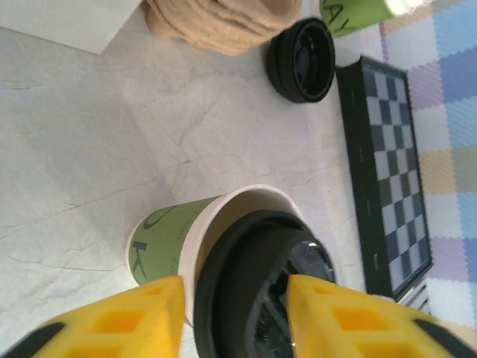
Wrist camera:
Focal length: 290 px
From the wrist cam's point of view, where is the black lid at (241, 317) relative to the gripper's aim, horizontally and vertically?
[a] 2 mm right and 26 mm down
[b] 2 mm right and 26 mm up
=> [a] 2 mm right and 26 mm down
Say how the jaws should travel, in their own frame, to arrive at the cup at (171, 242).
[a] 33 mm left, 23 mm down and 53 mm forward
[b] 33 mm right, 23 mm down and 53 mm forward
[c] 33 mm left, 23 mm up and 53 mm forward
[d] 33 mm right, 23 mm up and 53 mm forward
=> [a] 33 mm left, 23 mm down and 53 mm forward
